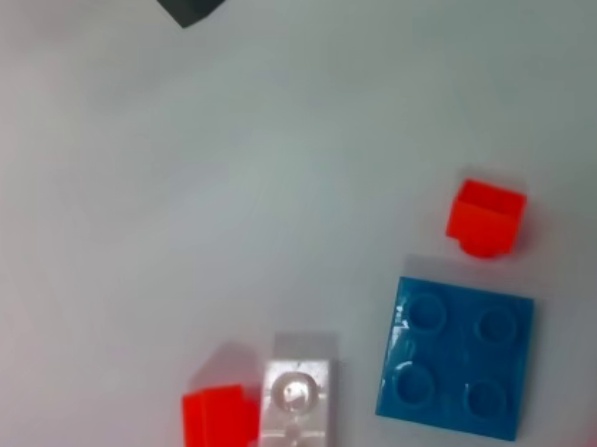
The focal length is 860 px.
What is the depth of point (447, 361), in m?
0.19
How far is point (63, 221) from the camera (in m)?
0.21
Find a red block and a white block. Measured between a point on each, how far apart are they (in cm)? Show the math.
Red block: at (487, 211), depth ≈ 19.5 cm
White block: at (295, 386), depth ≈ 19.7 cm
Difference across the image ≈ 5.9 cm
Depth difference = 19.7 − 19.5 = 0.2 cm
Straight-line distance = √(difference across the image² + depth difference²) = √(5.9² + 0.2²) = 5.9 cm
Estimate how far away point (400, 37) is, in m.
0.22
